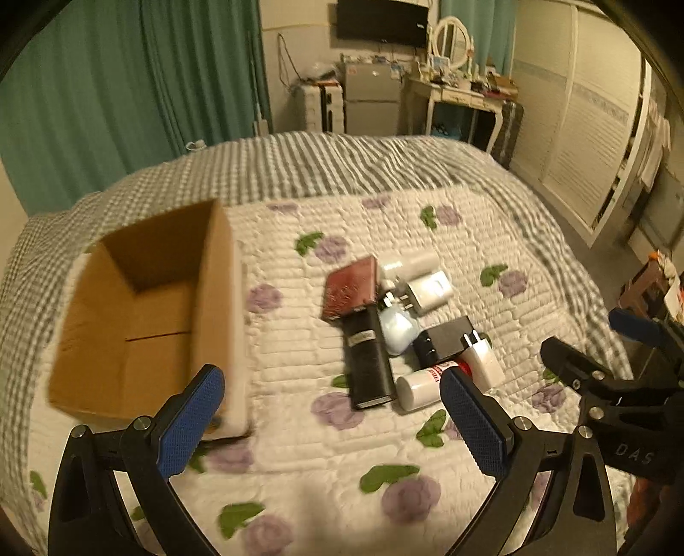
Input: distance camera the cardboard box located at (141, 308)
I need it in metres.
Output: The z-distance from the camera to the cardboard box located at (141, 308) is 0.293 metres.
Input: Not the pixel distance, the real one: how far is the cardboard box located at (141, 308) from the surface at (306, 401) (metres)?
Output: Measured point to point, the cardboard box located at (141, 308) and the surface at (306, 401) are 0.256 metres apart.
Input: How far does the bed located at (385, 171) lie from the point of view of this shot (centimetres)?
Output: The z-distance from the camera to the bed located at (385, 171) is 44.2 centimetres.
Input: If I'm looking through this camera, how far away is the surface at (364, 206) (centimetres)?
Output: The distance from the camera to the surface at (364, 206) is 38.2 centimetres.
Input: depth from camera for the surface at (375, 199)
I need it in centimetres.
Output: From the lens, the surface at (375, 199) is about 38.7 centimetres away.
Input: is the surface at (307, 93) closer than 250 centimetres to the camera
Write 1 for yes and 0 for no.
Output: 1
